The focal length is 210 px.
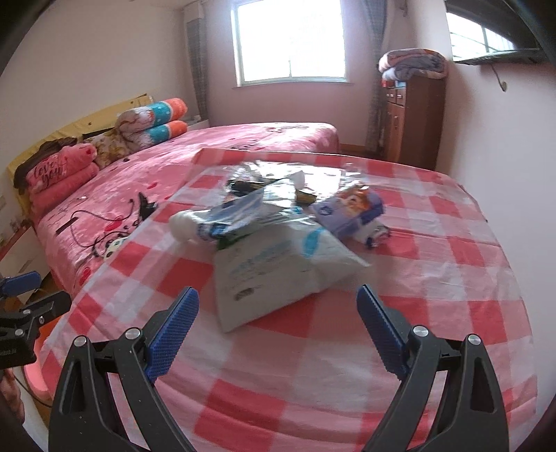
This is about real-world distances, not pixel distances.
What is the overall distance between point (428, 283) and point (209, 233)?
0.795 feet

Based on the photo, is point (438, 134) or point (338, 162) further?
point (438, 134)

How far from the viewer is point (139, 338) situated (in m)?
0.06

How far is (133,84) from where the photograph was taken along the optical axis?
160.5 centimetres

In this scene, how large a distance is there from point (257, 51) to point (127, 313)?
120.45 inches

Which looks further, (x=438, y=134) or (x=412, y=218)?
(x=438, y=134)

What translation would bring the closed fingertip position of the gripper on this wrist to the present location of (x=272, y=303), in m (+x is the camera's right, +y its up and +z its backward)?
(-0.008, -0.025, -0.044)

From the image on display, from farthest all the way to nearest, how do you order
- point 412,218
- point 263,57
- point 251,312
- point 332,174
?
1. point 263,57
2. point 332,174
3. point 412,218
4. point 251,312

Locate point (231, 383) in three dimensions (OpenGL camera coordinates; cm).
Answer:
(-3.7, -11.6, -12.9)

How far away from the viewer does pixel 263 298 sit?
0.18 m

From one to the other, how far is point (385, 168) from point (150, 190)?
0.79 m

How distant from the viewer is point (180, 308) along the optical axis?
3.47 inches

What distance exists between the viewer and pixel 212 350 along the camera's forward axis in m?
0.15

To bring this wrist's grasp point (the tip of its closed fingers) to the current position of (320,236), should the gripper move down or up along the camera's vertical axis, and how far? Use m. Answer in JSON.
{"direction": "up", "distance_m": 0.031}

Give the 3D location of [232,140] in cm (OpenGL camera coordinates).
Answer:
(-27.4, 51.6, -114.2)

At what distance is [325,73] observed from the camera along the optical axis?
2018 millimetres

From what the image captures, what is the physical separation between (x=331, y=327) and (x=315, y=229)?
94 millimetres

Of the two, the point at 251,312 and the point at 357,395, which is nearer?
the point at 357,395

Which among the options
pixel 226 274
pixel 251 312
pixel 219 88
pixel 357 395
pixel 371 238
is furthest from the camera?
pixel 219 88

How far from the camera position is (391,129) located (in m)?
1.57

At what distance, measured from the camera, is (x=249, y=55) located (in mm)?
2110

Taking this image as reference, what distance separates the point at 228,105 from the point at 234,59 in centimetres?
69.1

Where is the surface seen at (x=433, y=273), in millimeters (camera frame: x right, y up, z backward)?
(171, -48, -191)

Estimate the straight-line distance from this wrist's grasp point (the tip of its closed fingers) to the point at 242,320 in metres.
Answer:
0.07

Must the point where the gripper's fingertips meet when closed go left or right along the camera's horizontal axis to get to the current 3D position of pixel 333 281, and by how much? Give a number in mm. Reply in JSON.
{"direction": "right", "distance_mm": 46}

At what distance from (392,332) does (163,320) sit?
9.6 cm

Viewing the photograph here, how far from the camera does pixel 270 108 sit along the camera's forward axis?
2391 mm
